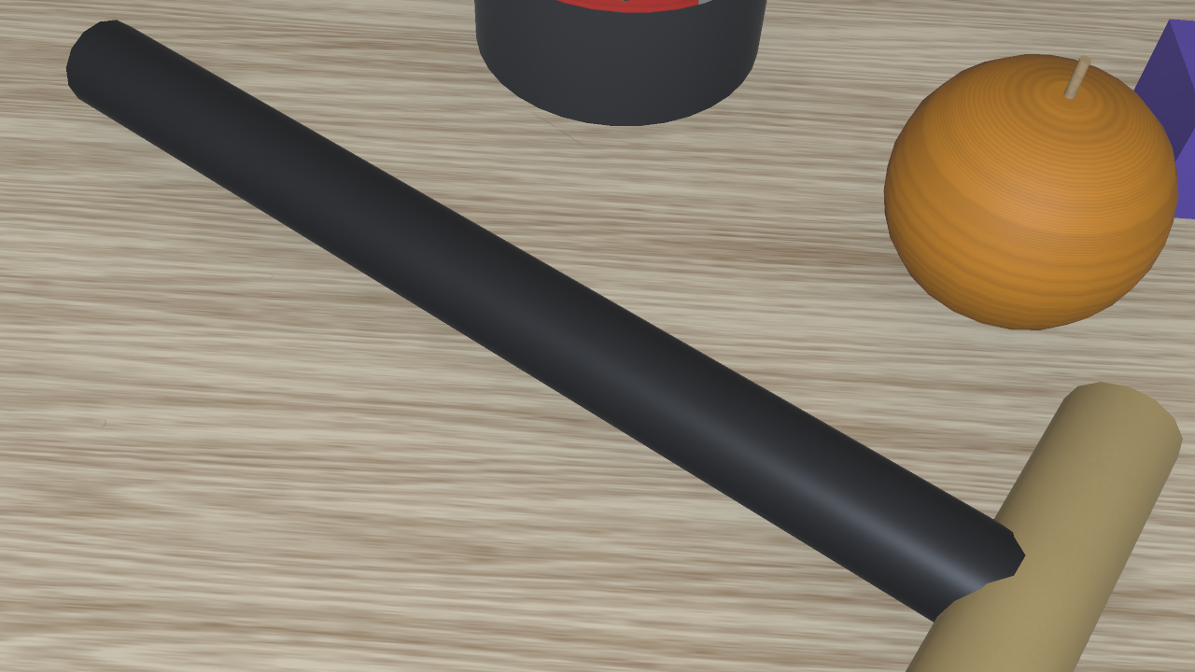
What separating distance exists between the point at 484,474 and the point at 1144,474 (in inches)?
5.62

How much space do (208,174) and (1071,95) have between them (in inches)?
8.38

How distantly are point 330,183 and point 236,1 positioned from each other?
0.379ft

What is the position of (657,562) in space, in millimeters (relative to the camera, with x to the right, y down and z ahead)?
(13, 50, 266)

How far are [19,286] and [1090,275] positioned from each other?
0.848ft

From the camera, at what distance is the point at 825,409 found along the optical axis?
0.293 m

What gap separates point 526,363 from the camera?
0.923ft

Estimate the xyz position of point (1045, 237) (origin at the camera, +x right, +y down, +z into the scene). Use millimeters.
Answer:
(98, -22, 267)

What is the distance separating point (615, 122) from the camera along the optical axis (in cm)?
35.1

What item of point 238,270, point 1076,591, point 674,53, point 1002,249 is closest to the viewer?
point 1076,591

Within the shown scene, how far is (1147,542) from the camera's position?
27.4cm

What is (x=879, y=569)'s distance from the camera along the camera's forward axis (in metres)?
0.250

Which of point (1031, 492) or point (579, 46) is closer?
point (1031, 492)

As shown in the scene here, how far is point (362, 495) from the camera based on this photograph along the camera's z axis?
0.274 meters

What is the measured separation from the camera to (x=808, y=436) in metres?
0.258

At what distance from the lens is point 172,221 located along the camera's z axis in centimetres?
32.2

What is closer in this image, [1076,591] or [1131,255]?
[1076,591]
